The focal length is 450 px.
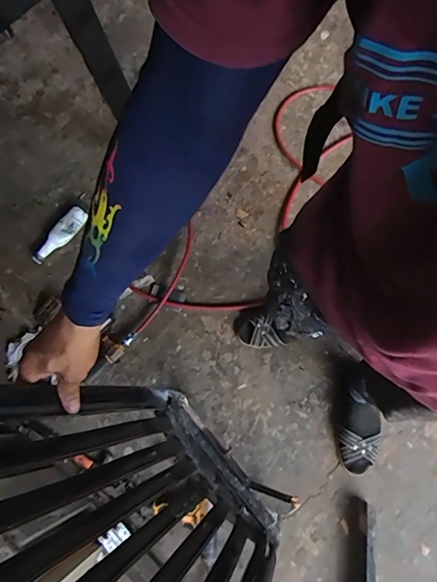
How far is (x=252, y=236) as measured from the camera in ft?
4.478

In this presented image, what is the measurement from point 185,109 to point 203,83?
0.026 meters

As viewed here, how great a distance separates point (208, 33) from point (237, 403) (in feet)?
3.590

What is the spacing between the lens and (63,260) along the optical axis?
4.679 ft

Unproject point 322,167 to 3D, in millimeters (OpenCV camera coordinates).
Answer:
(331, -391, 1424)

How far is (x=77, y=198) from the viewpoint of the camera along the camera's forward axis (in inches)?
57.95

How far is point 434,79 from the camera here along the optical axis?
192 mm

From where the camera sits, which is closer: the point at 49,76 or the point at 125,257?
the point at 125,257

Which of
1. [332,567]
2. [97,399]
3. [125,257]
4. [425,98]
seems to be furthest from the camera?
[332,567]

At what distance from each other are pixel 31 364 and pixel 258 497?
50.0cm

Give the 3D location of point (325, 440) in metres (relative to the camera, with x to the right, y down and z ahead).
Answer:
(0.284, 0.398, 1.192)

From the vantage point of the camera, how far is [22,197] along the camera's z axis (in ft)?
4.817

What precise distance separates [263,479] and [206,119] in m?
1.065

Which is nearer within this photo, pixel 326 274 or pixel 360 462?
pixel 326 274

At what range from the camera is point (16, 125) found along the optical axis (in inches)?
61.19

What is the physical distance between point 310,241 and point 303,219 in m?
0.057

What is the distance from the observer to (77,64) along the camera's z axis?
1544 mm

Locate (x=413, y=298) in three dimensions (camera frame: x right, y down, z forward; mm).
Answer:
(154, 6, 355)

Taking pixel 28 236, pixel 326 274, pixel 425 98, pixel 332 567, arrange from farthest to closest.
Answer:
pixel 28 236 > pixel 332 567 > pixel 326 274 > pixel 425 98

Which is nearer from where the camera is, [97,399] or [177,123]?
[177,123]

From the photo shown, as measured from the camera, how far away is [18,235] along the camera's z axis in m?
1.456

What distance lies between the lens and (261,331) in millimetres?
1244

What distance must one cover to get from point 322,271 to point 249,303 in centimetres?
78.1
